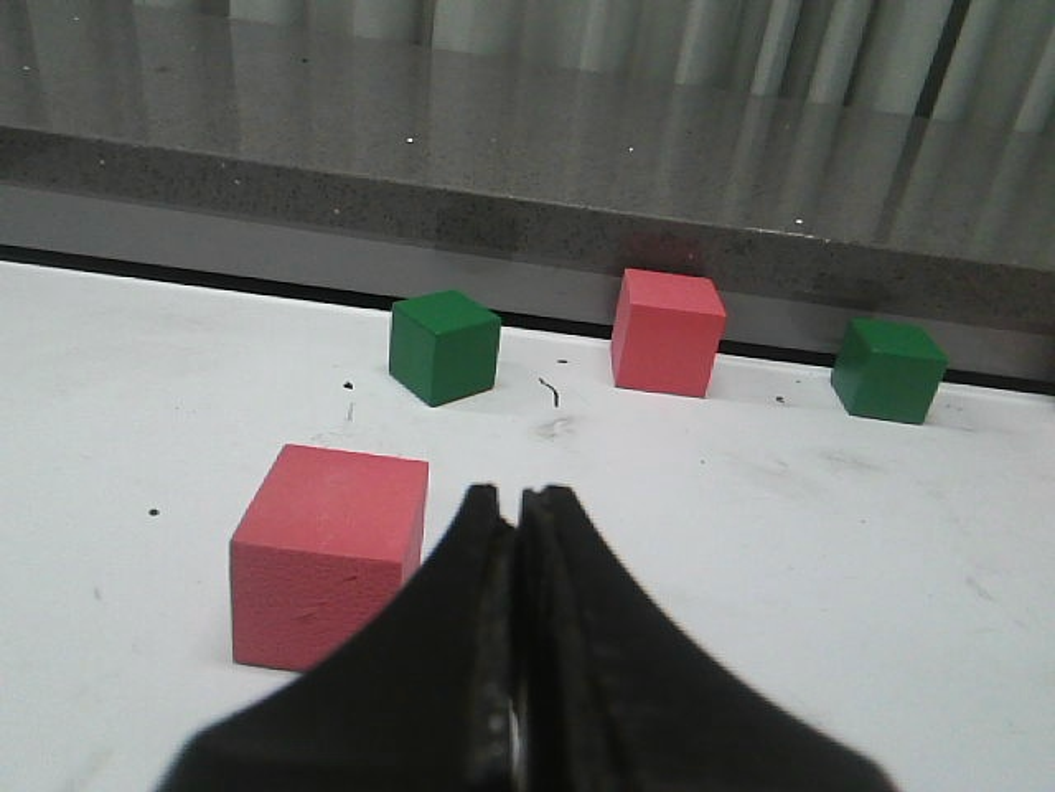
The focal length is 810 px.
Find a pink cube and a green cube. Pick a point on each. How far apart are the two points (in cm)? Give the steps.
Pink cube: pixel (668, 330), depth ≈ 50.2 cm
Green cube: pixel (445, 334), depth ≈ 45.6 cm
Gap in the image plane ≈ 13.4 cm
Depth gap = 50.2 - 45.6 = 4.6 cm
Straight-line distance = sqrt(gap in the image plane^2 + depth gap^2) = sqrt(13.4^2 + 4.6^2) = 14.2 cm
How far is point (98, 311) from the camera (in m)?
0.526
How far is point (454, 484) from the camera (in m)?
0.414
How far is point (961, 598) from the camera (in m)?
0.386
